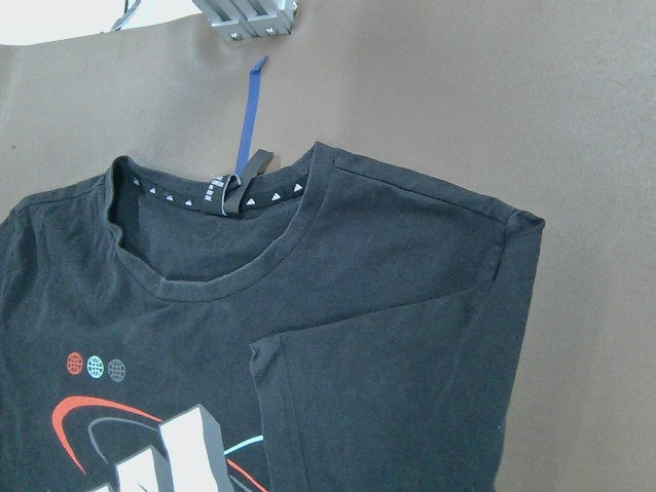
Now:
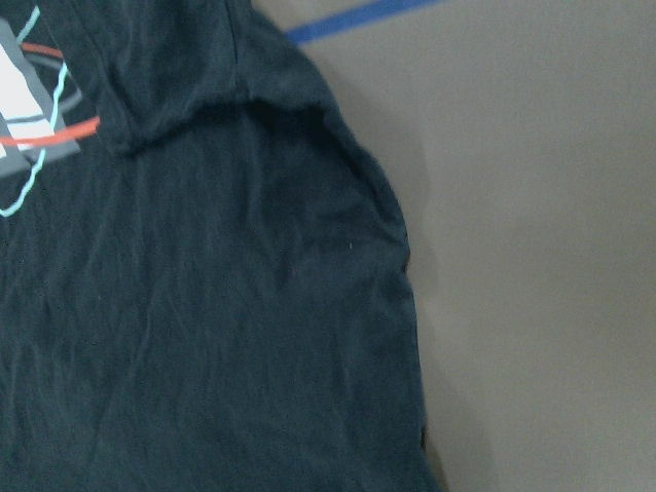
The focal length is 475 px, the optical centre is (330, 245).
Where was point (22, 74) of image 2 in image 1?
[217, 487]
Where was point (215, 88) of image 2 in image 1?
out of view
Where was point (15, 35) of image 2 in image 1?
[225, 446]
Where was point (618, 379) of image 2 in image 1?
out of view
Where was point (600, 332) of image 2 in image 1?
out of view
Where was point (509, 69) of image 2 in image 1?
out of view
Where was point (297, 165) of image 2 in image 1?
out of view
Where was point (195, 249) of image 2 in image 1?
out of view
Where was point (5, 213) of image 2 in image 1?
out of view
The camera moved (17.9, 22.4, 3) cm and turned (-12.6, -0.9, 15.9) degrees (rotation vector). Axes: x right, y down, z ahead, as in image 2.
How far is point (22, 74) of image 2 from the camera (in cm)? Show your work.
Same point in image 1: (217, 487)
Lens distortion: small
With the camera's turn undone = (217, 487) rotated by (12.6, 0.9, -15.9) degrees = (285, 386)
Parallax in y = 386 − 74 = 312 px
Pixels from centre = 386 − 245 = 141 px
Depth = (focal length × move down − pixels from centre × move ahead) ÷ parallax = (475 × 22.4 − 141 × 3) ÷ 312 = (10640 − 423) ÷ 312 = 10217 ÷ 312 = 32.7 cm
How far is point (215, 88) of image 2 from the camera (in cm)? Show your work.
Same point in image 1: out of view, so can't triangulate
Estimated depth ≈ 25.5 cm
